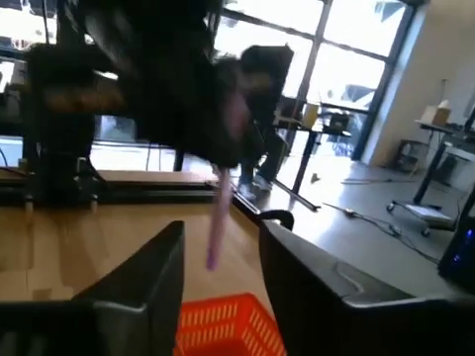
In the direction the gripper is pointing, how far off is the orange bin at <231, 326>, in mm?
183 millimetres
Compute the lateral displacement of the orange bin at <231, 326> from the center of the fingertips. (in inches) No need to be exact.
Right: 1 inch
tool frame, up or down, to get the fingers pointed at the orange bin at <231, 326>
Down
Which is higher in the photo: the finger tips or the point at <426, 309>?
The finger tips
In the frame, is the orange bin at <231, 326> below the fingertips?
Yes
